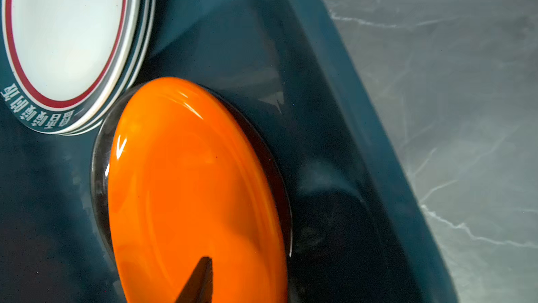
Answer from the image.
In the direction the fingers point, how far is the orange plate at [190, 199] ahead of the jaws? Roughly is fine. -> approximately 4 centimeters
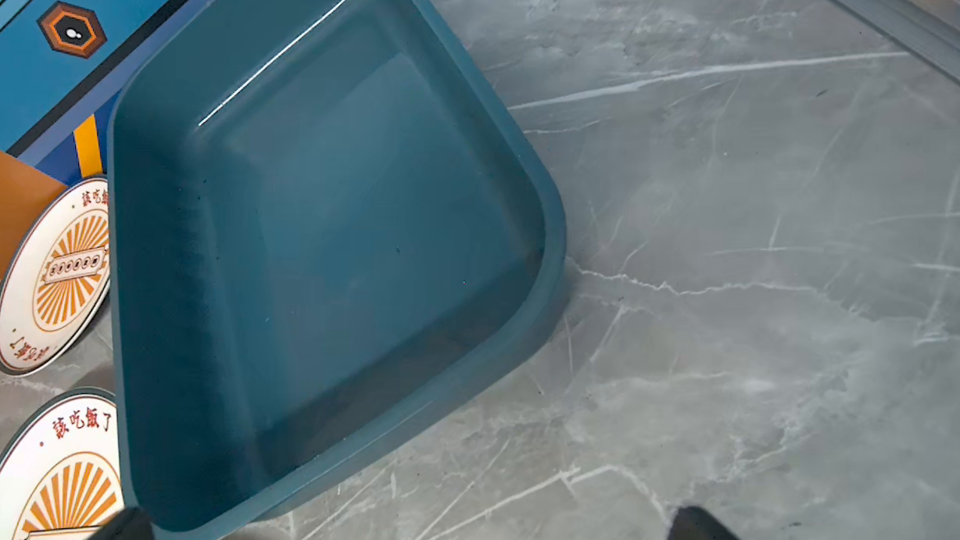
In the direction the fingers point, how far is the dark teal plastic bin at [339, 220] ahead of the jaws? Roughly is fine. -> approximately 25 centimeters
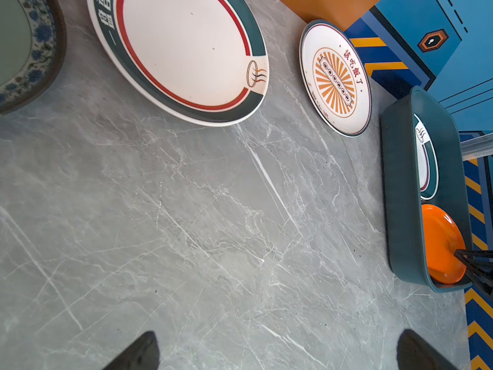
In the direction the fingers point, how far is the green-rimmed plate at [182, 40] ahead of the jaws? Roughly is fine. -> approximately 24 centimeters
